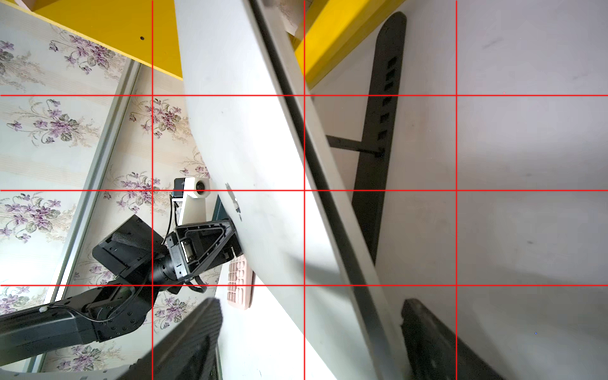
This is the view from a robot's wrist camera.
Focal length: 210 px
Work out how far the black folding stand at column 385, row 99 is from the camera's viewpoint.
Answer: 16.4 cm
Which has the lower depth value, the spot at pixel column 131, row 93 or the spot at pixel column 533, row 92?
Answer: the spot at pixel column 533, row 92
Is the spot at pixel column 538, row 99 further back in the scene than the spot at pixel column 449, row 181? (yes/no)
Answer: no
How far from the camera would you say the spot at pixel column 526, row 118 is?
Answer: 8.9 cm
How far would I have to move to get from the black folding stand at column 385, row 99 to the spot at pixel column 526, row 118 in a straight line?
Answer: 8.9 cm
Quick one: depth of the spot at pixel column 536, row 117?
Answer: 8.6 cm
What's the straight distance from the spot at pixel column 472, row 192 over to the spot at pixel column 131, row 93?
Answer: 86.1 cm
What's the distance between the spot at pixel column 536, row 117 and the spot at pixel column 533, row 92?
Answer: 1.1 cm
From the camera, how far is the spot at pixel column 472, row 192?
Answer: 10.2 cm
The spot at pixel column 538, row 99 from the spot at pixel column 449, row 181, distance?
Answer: 4.4 cm
